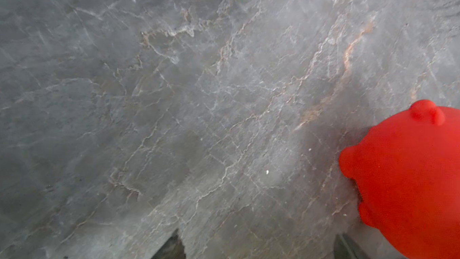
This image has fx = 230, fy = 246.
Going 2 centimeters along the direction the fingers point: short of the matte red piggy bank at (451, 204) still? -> yes
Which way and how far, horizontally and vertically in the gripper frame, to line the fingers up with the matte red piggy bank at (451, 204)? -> right by 12.0 centimeters / down by 2.2 centimeters
